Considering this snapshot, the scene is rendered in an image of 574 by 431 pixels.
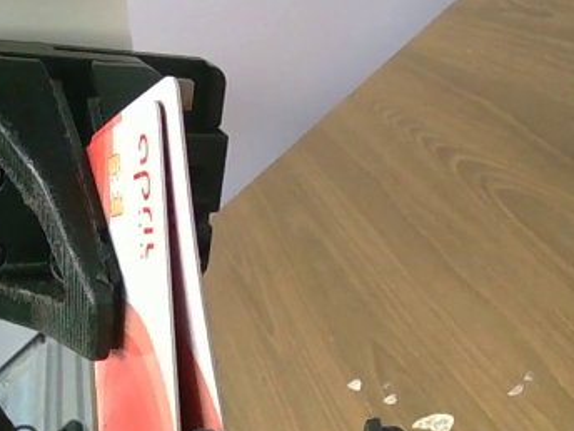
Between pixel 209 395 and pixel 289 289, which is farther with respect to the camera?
pixel 289 289

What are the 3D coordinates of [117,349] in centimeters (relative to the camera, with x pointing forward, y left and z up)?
(12.2, 3.2, -2.5)

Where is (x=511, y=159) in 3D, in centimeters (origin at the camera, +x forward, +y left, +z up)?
(49.7, -17.1, 4.2)

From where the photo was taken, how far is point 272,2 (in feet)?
2.371

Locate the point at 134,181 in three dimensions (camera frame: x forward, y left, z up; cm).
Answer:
(11.2, 2.6, 0.6)

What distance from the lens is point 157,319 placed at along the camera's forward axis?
0.101 m

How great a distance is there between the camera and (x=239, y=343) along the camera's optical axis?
21.98 inches

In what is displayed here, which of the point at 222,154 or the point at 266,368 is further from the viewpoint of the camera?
the point at 266,368

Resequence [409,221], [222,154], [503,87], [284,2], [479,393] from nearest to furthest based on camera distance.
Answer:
[222,154] → [479,393] → [409,221] → [503,87] → [284,2]

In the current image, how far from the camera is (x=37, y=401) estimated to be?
71.8 cm

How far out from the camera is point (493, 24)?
25.29 inches

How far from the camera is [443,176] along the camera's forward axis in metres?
0.536

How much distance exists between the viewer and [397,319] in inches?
18.13

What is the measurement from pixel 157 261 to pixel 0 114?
0.208ft

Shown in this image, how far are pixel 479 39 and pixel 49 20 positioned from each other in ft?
1.783

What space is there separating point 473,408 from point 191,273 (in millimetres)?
323

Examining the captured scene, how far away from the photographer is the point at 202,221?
8.15 inches

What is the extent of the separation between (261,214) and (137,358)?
0.570 metres

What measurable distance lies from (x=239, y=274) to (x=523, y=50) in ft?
1.086

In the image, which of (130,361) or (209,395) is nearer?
(209,395)

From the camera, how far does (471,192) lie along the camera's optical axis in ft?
1.644

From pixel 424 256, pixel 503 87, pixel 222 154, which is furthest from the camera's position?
pixel 503 87

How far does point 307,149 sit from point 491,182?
259 millimetres
